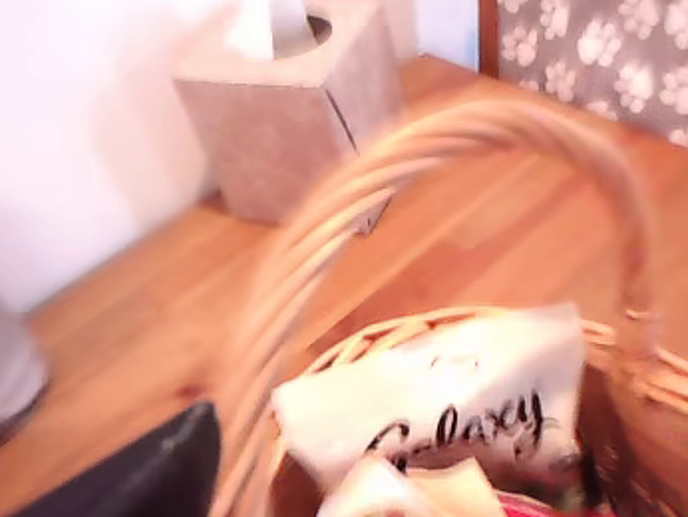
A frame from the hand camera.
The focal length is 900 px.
From the lens, the surface at <344, 46> is about 59.8 cm away.
Relative to the camera, the surface at <66, 329> sits at a depth of 62.2 cm.
Along the camera's viewing axis, the surface at <148, 380> is 56.3 cm out.
Of the two, the surface at <28, 154> and the surface at <108, 432>, the farther is the surface at <28, 154>.
From the surface at <181, 0> to the surface at <66, 329> it is 24.6 cm.
Measured point to point, the surface at <344, 46> and the surface at <108, 432> are 28.3 cm apart.
The distance from the camera to the surface at <229, 281> comes out to 61.2 cm.
The surface at <181, 0> appears at a camera distance of 66.2 cm.
